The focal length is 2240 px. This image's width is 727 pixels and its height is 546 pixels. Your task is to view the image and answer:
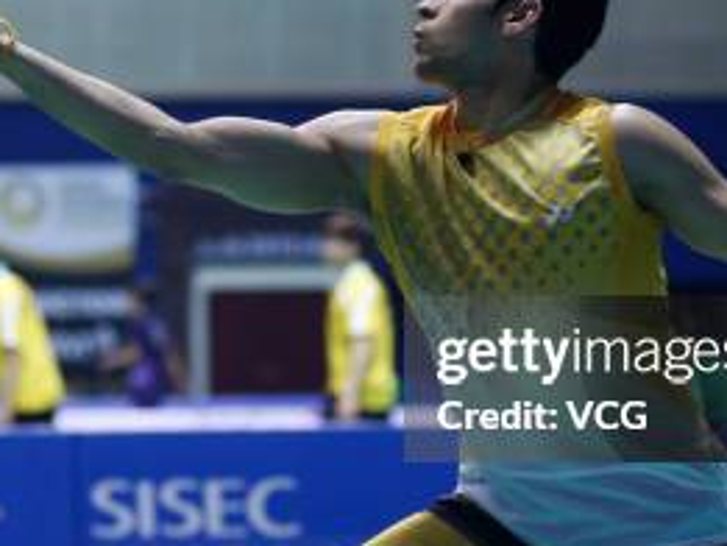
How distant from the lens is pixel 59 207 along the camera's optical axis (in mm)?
24307

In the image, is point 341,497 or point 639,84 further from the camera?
point 639,84

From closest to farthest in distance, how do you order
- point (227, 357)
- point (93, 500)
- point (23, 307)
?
point (93, 500) → point (23, 307) → point (227, 357)

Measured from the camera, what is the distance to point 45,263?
79.6 feet

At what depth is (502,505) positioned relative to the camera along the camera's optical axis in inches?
139

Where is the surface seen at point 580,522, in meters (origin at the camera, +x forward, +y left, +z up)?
(3.50, -0.34, -0.39)

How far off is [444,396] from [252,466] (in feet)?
18.7

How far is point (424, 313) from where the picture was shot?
12.1ft

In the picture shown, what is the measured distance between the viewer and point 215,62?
26900 millimetres

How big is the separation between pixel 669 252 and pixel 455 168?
22606mm

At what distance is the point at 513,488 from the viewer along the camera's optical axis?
3.54 metres

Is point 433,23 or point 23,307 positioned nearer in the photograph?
point 433,23

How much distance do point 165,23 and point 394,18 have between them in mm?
2760

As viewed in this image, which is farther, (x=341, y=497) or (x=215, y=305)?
(x=215, y=305)

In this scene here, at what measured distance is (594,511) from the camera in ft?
11.5

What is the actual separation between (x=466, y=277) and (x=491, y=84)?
32cm

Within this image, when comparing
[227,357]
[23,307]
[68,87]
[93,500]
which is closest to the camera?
[68,87]

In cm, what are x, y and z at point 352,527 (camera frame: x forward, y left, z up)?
(937, 5, -106)

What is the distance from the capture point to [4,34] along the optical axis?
139 inches

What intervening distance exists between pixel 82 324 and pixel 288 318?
2280mm

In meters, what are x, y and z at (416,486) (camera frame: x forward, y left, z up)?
(9.26, -0.22, -0.88)

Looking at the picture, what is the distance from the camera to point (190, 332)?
24.3 metres

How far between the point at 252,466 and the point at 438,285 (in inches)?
230
